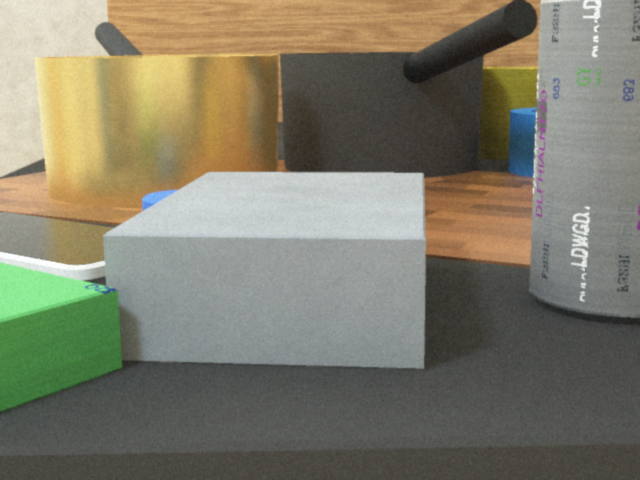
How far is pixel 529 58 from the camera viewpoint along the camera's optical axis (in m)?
1.260

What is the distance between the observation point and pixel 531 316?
0.349m

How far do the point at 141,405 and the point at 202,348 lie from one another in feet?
0.123

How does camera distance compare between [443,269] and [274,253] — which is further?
[443,269]

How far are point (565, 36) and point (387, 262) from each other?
0.370 feet

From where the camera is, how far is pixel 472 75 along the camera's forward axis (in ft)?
2.356

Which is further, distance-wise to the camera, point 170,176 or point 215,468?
point 170,176

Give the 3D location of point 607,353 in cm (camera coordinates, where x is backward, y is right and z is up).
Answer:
(-30.6, 9.7, -3.8)

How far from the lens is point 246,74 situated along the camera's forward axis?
0.598 metres

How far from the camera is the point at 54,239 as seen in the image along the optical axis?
0.459 meters

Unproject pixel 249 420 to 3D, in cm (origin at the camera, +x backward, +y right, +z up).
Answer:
(-25.4, -2.0, -5.0)

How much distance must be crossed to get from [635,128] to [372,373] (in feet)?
0.419

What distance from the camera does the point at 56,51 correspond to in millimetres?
3378

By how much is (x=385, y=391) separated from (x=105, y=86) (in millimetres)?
363

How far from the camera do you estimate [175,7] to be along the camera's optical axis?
4.052 feet

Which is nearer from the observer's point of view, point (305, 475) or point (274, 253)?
point (305, 475)

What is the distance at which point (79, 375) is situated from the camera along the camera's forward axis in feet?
0.924
